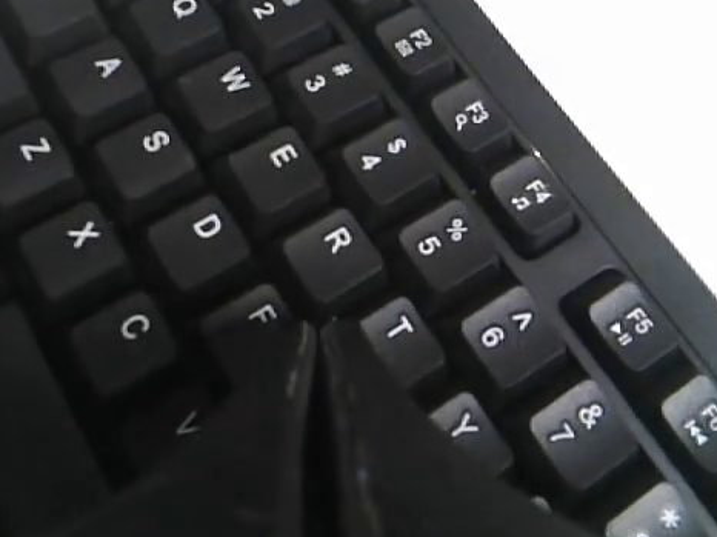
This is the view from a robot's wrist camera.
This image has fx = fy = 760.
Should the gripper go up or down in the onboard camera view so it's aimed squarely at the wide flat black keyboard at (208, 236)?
up
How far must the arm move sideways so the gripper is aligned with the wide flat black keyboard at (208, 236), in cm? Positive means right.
-1.8
